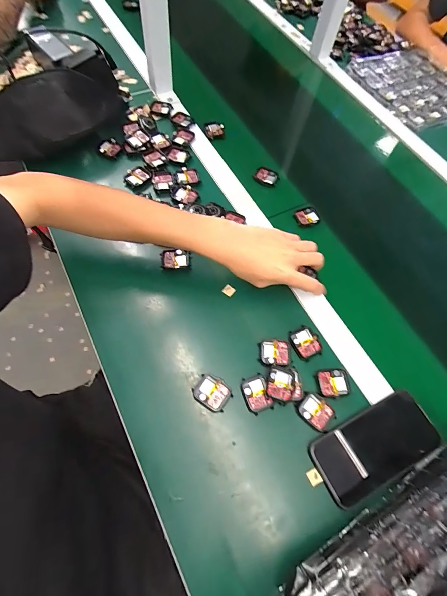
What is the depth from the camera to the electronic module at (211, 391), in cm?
39.9
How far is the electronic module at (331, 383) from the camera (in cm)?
41.3
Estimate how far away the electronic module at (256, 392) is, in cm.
40.1
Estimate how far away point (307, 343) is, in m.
0.43
